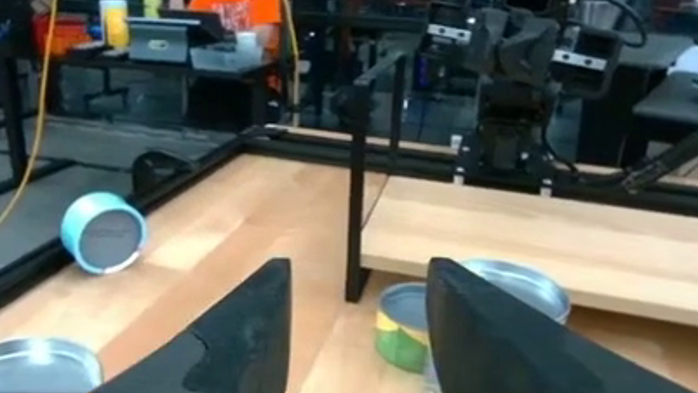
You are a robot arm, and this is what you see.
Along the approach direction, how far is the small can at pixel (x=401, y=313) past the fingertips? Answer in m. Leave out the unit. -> 0.251
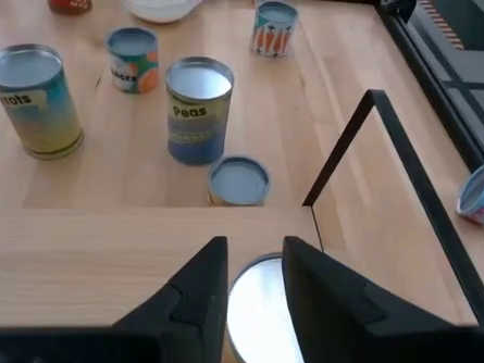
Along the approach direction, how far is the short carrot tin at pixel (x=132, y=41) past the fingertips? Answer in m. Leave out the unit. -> 0.379
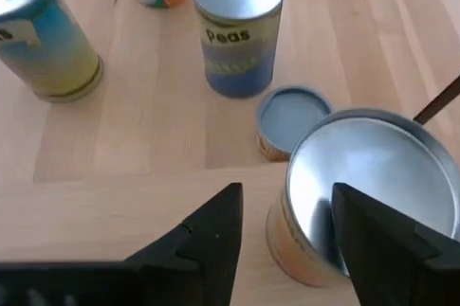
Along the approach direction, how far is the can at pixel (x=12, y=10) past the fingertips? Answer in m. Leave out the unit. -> 0.122
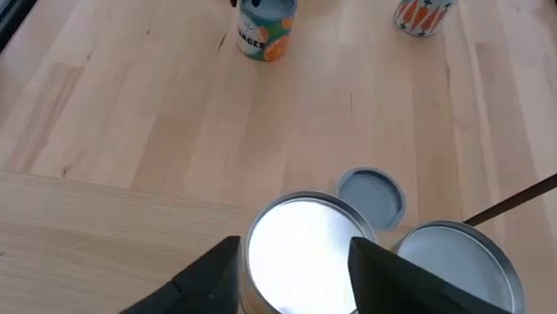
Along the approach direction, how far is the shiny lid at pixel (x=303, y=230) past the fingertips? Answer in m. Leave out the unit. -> 0.063
